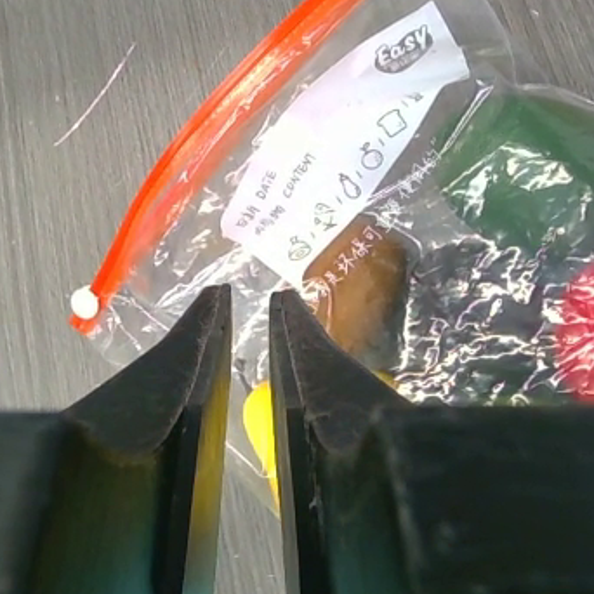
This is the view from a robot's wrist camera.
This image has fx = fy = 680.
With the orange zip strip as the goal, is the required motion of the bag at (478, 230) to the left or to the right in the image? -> Left.
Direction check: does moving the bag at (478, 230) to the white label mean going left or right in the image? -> Left.
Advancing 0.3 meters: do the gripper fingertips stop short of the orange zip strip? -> Nope.
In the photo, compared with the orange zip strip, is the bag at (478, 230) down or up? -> Down.
